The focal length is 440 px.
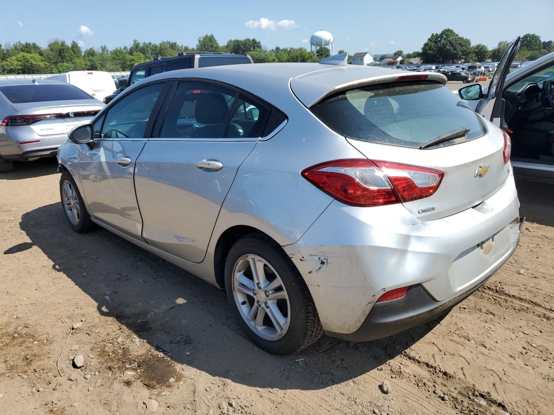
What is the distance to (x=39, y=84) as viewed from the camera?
852cm

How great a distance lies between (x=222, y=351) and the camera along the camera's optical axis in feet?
9.16

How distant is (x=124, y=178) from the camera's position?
358cm

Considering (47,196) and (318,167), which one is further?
(47,196)

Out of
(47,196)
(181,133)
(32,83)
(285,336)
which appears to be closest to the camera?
(285,336)

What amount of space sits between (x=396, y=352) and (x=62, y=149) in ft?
13.4

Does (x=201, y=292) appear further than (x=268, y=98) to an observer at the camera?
Yes

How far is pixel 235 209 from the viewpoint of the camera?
8.43 ft

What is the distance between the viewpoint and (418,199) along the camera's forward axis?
2174mm

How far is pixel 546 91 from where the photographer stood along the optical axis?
5.46 metres

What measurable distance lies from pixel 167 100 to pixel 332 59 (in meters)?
1.32

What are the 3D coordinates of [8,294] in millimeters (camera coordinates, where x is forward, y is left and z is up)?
(3643, 2241, -729)

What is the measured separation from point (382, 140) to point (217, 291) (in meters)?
1.95

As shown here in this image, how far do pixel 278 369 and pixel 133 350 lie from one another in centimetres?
98

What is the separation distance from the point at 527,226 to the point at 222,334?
11.3 feet

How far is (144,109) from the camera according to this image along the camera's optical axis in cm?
364

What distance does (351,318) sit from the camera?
2219 mm

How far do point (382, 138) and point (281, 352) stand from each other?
1.38 metres

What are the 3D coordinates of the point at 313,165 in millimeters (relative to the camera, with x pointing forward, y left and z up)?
(2252, -189, 218)

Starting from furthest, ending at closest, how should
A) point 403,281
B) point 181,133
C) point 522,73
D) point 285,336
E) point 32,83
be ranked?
1. point 32,83
2. point 522,73
3. point 181,133
4. point 285,336
5. point 403,281

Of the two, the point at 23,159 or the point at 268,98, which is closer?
the point at 268,98

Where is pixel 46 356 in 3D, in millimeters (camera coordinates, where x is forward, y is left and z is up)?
(2807, 1484, -963)

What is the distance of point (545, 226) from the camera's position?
4.54 m
